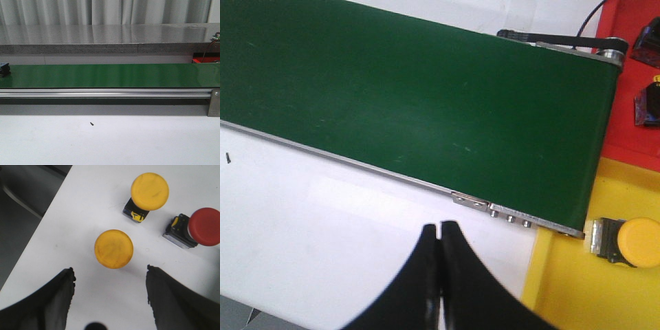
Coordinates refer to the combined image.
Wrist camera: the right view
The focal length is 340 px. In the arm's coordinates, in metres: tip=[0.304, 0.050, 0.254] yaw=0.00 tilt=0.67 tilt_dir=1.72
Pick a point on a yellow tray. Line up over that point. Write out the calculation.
Yellow tray: at (564, 289)
Going straight down, the gripper lands at: (467, 256)
Error right in the image ≈ 0.087 m
Error up in the image ≈ -0.031 m
Image right, in the arm's axes = (cos(yaw), sin(yaw)) = (cos(0.00), sin(0.00)) = (1.000, 0.000)
Image up, in the arm's axes = (-sin(yaw), cos(yaw)) = (0.000, 1.000)
Move = error right × image right + error up × image up = 0.087 × (1.000, 0.000) + (-0.031) × (0.000, 1.000) = (0.087, -0.031) m
Goal = tip + move = (0.304, 0.050) + (0.087, -0.031) = (0.391, 0.019) m
Distance to move = √(0.087² + (-0.031)²) = 0.092 m
Lined up to begin with (within 0.02 m)? 0.092 ≥ 0.02, so no
